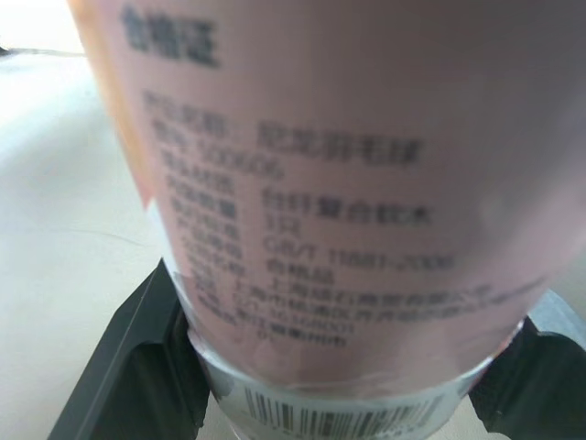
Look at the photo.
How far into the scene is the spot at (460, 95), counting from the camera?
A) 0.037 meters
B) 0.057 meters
A)
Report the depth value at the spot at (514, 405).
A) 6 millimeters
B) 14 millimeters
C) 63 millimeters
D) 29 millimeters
C)
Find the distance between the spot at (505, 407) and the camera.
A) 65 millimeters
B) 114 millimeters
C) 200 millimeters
A)
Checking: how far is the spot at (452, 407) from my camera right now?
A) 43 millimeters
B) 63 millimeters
B)
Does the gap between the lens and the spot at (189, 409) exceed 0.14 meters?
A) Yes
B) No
B)
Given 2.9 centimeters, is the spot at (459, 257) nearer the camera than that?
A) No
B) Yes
A)
